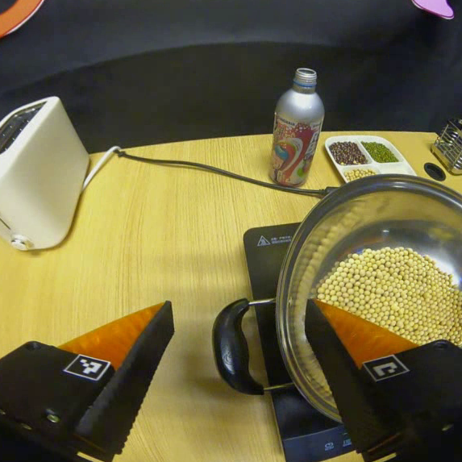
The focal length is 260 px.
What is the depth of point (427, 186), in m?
0.21
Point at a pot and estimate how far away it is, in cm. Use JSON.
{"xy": [385, 210], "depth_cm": 22.5}
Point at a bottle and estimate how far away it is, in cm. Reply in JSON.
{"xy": [299, 114], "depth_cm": 27.8}
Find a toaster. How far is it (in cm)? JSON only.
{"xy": [23, 172], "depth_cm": 21.2}
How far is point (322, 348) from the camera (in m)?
0.11
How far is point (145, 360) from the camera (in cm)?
9.0
